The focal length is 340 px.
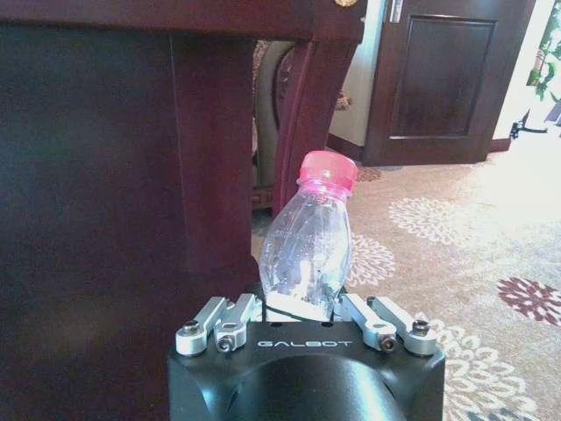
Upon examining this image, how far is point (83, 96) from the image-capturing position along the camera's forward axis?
0.619m

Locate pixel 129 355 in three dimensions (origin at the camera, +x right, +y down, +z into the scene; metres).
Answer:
(-0.293, 0.284, 0.677)

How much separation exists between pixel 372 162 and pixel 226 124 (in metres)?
1.326

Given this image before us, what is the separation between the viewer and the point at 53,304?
768 mm

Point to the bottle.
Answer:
(308, 248)

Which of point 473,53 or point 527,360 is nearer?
point 527,360

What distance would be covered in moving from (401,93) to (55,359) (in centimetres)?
182.9

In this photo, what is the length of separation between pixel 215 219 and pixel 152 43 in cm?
42.7

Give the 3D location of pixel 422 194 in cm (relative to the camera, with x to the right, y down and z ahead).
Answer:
(69.2, -8.8, 162.8)

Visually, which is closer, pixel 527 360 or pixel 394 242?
pixel 527 360

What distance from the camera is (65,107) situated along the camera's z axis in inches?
23.93

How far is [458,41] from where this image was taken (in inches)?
68.28

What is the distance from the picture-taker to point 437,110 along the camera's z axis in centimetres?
189.7

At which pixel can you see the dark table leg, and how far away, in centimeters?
(307,96), 47.0 centimeters

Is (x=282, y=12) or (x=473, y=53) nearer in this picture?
(x=282, y=12)

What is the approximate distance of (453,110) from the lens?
6.292ft

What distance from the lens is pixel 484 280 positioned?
104.1 cm

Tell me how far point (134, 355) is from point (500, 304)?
94.3 cm

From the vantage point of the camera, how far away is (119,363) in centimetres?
65.8
